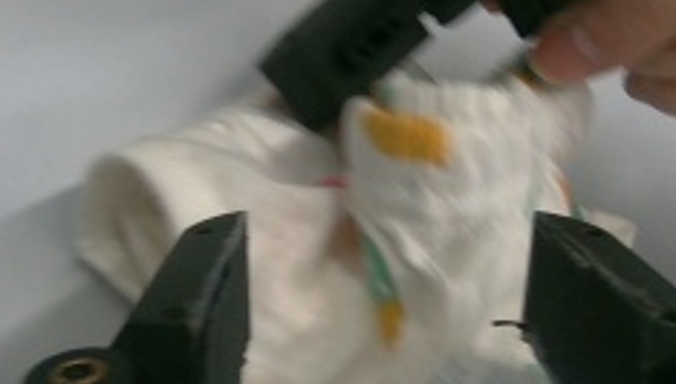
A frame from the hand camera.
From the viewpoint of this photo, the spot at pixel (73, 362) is 64 mm away.
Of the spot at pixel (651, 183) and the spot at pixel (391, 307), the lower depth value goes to the spot at pixel (391, 307).
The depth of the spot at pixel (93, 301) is 128 mm.
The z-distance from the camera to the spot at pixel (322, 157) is 160 mm.
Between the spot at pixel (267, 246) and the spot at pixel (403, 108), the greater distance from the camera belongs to the spot at pixel (403, 108).
